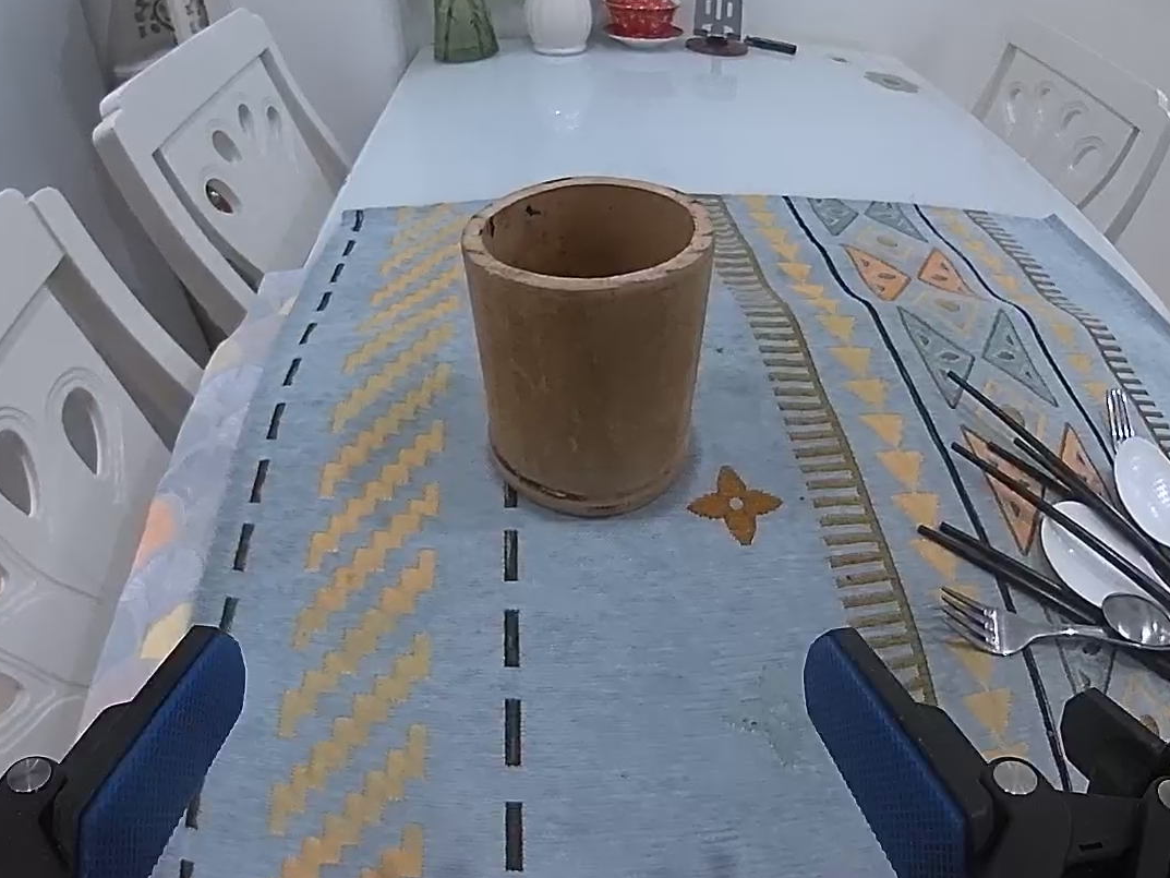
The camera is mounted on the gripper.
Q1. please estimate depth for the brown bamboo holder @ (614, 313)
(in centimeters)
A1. 22.1 centimeters from the camera.

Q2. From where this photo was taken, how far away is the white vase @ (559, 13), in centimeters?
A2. About 79.0 centimeters.

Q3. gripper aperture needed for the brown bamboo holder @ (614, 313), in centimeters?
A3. 8.6 centimeters wide.

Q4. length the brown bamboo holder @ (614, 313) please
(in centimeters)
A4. About 14.8 centimeters, I think.

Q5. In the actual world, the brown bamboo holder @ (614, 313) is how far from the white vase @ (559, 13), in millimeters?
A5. The distance is about 786 millimeters.

